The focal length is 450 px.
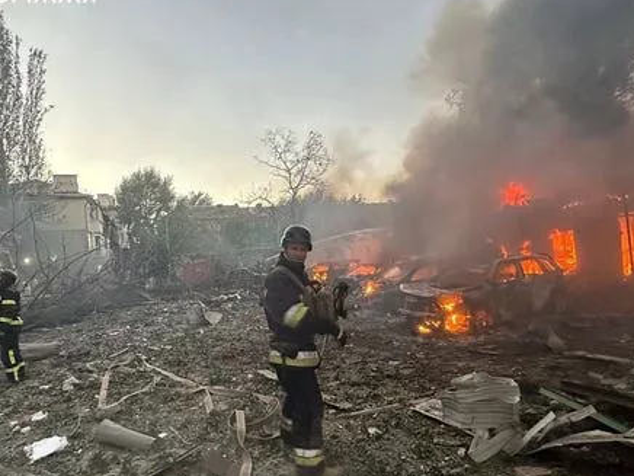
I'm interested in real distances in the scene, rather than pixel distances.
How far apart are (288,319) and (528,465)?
2212mm

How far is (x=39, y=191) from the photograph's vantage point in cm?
2549

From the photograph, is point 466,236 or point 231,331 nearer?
point 231,331

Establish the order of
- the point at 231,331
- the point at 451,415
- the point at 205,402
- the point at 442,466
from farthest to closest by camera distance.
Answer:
the point at 231,331
the point at 205,402
the point at 451,415
the point at 442,466

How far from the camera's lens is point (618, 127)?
687 inches

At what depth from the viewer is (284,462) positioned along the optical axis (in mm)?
3602

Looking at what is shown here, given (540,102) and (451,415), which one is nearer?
(451,415)

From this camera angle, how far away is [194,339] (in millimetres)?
8953

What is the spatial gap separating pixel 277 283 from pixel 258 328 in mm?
7105

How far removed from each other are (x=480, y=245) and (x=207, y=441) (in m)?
15.6

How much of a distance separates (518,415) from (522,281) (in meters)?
6.25

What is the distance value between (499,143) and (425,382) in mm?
17335

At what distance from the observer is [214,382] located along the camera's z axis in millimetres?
6057

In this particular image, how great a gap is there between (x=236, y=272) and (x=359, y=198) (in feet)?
106

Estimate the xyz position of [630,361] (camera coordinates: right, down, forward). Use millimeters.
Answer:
(4145, 1655, 6221)

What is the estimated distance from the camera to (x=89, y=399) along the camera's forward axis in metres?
5.32

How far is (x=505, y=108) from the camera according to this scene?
20.6 metres

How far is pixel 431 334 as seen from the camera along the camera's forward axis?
30.0ft

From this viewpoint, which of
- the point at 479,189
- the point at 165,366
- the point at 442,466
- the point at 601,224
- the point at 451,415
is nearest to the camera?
the point at 442,466

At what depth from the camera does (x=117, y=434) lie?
161 inches

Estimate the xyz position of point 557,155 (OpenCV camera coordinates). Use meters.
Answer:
(9.77, -3.35, 19.22)

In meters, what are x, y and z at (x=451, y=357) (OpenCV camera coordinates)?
(2.14, 1.92, 7.33)

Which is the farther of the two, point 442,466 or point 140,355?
point 140,355
